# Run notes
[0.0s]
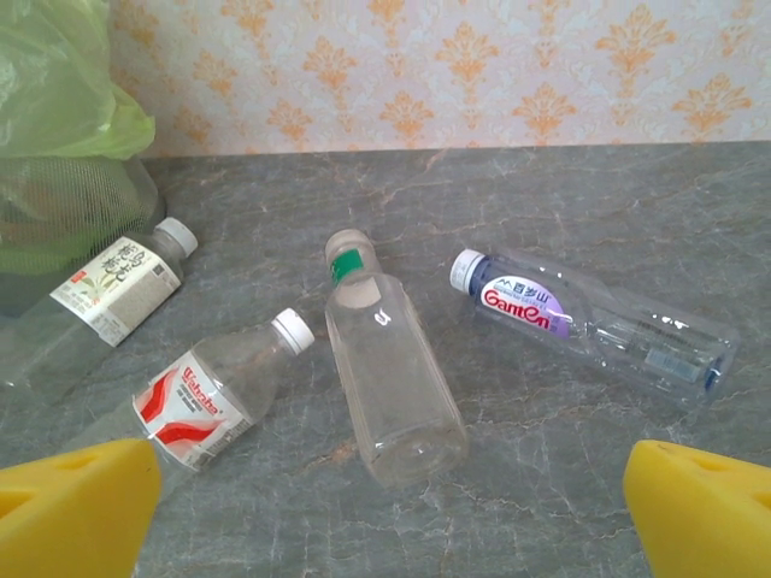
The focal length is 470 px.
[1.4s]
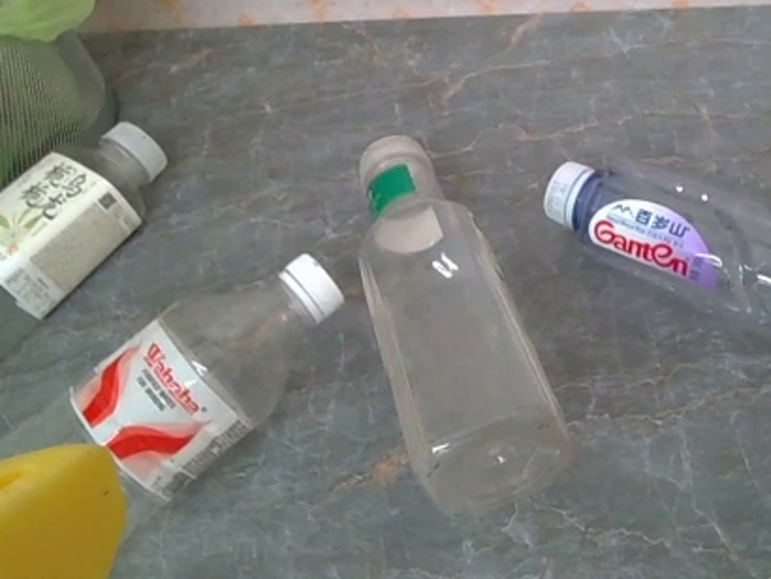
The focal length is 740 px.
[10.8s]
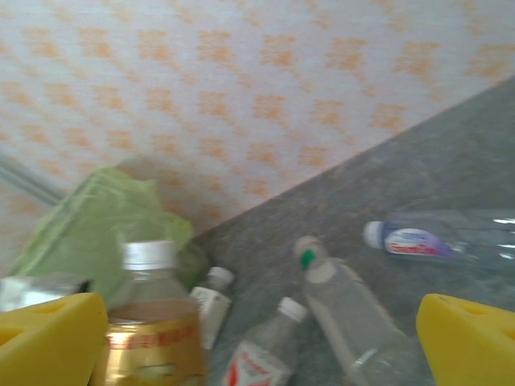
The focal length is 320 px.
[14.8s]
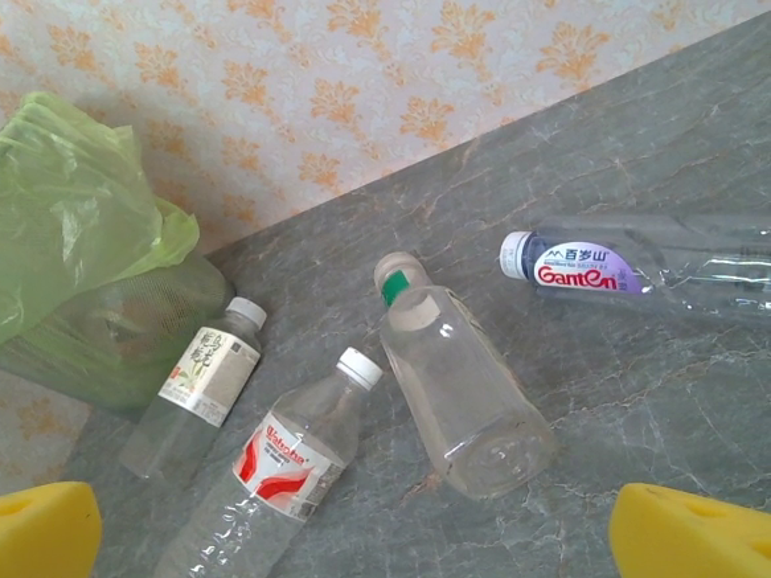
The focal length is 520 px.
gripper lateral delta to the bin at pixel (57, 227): left 254 millimeters
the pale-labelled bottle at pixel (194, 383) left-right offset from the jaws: left 147 millimeters
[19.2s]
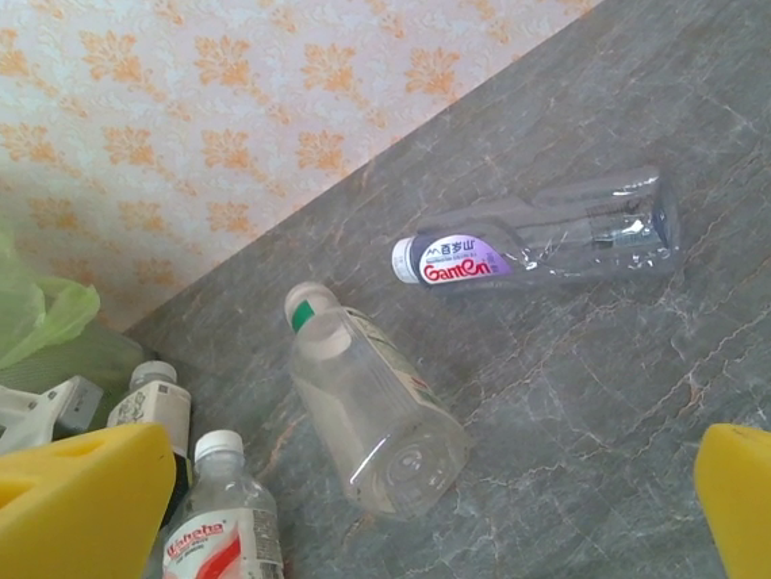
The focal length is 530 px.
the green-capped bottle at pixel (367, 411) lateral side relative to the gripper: left
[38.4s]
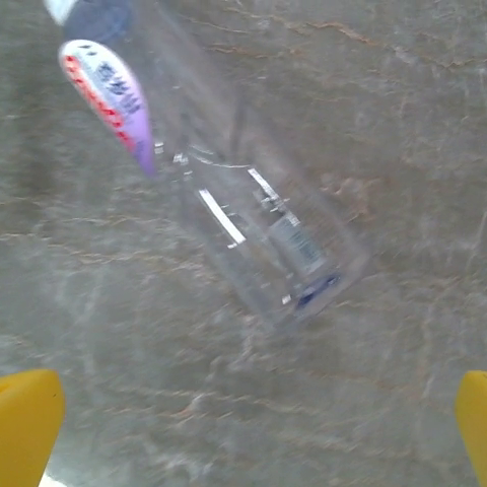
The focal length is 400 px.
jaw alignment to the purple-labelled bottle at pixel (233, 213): left 10 millimeters; up 14 millimeters
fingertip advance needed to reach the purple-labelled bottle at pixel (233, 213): 75 millimeters
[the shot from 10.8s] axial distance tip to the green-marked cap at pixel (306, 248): 276 millimeters
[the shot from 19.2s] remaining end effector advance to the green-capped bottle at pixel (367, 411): 141 millimeters
